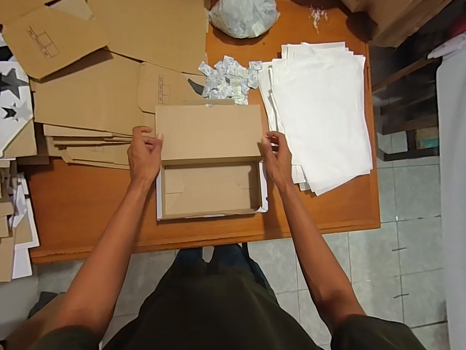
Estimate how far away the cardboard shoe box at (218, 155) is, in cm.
60.7
